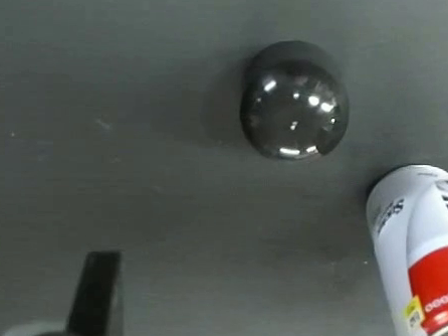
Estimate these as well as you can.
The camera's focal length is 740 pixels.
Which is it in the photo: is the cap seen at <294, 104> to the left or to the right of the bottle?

Left

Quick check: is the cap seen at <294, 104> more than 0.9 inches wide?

Yes

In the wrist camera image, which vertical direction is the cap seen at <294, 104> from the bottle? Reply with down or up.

Up

